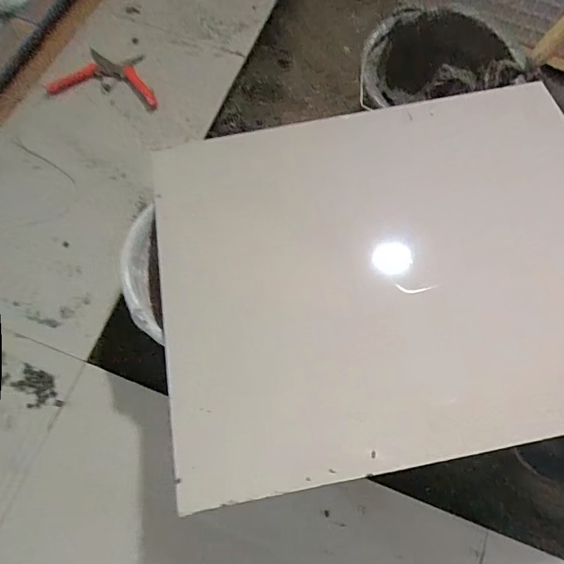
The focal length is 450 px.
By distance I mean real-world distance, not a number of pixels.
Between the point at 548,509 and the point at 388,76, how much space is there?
71.4 centimetres

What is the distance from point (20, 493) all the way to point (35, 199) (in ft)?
1.383

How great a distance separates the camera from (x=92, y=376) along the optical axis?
63.0cm

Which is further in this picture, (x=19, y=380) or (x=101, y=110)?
(x=101, y=110)

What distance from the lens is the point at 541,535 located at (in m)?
0.640

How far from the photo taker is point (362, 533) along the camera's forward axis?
58.5 centimetres

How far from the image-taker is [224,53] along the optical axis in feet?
2.635

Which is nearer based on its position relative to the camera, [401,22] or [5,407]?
[5,407]

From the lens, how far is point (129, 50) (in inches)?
30.87

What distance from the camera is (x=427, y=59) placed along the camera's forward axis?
75.7cm

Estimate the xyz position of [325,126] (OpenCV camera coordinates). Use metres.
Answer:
(0.064, -0.226, 0.651)

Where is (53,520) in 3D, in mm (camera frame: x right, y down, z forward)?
(-290, 304, 570)

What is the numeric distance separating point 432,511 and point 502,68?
2.139ft

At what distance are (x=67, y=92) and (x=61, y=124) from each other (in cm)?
6.3

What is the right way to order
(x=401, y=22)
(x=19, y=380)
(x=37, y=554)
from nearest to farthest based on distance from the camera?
(x=37, y=554)
(x=19, y=380)
(x=401, y=22)

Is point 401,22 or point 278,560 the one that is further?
point 401,22

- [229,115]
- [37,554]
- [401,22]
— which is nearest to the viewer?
[37,554]

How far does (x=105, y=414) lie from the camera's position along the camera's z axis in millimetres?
619

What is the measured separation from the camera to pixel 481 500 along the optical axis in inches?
26.26

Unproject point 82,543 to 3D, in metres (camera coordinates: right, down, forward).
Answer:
(-0.252, 0.330, 0.567)

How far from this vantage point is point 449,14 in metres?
0.722

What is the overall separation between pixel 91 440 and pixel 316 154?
0.519 m

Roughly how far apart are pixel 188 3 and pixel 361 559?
91.9cm
